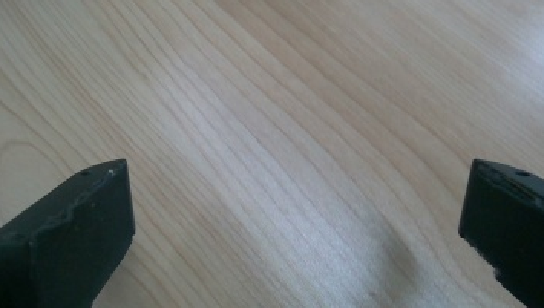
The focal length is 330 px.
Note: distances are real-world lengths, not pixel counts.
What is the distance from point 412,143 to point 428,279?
0.174 ft

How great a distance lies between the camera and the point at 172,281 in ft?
0.352

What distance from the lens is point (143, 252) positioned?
111mm

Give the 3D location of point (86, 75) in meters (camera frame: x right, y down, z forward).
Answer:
(-0.081, -0.034, 0.142)

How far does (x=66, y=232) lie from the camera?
0.197 feet

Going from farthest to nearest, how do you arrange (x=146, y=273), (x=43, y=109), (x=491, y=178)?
(x=43, y=109), (x=146, y=273), (x=491, y=178)

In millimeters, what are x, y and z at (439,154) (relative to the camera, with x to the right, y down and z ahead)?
(68, 0, 136)

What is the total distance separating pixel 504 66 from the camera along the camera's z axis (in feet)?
0.528

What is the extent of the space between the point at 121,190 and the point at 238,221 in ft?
0.158

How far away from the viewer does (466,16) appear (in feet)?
0.580

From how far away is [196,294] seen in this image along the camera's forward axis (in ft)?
0.348

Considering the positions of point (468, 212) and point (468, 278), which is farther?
point (468, 278)

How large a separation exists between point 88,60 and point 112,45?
0.013 m

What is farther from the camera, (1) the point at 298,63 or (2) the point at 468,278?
(1) the point at 298,63

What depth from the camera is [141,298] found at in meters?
0.104

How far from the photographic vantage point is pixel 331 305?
0.107 meters

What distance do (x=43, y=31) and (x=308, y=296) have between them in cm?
16.4

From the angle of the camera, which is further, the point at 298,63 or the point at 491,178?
the point at 298,63

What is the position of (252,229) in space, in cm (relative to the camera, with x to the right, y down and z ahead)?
(-0.7, 2.6, 11.7)

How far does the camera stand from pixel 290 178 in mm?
127

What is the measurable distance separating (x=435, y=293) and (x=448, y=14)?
5.60 inches

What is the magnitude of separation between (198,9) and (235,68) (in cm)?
4.3

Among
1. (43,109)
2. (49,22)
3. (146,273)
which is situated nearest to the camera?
(146,273)
